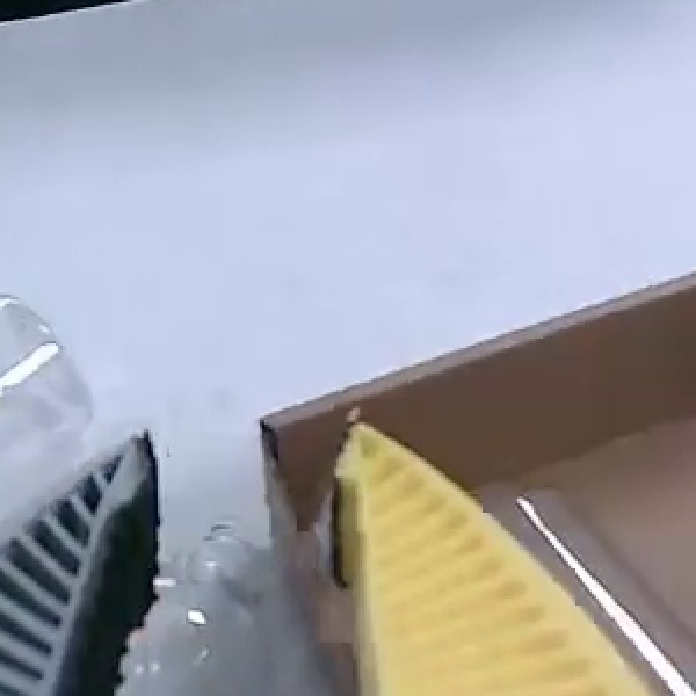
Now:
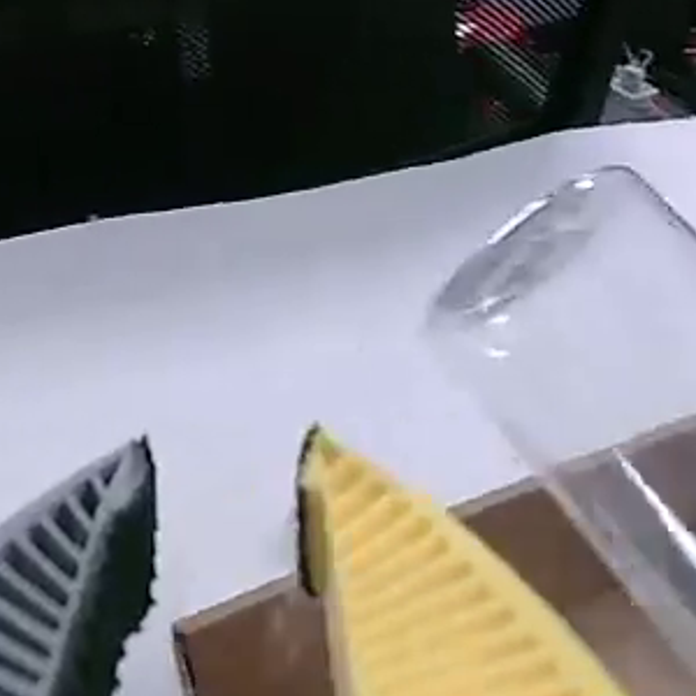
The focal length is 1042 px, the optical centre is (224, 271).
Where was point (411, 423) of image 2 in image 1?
[472, 228]
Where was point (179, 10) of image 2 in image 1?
out of view
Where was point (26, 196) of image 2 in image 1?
out of view
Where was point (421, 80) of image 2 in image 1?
out of view
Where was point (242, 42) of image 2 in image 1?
out of view
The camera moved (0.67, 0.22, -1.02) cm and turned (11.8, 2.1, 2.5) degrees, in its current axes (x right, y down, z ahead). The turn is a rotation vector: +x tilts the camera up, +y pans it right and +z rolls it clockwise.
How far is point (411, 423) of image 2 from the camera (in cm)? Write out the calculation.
Match in image 1: (472, 228)
Lens distortion: small
Without the rotation = (472, 228) rotated by (-11.8, -2.1, -2.5) degrees = (437, 434)
Shift in x = 437 - 411 = 26 px
Pixels from centre = 437 - 224 = 213 px
Depth = (focal length · move right - pixels from centre · move ahead) / shift = (1042 · 0.67 - 213 · (-1.02)) / 26 = (698.14 - (-217.26)) / 26 = 915.4 / 26 = 35.2 cm
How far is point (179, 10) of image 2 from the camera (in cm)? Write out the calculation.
Match in image 1: out of view, so can't triangulate
Estimated depth ≈ 54.2 cm
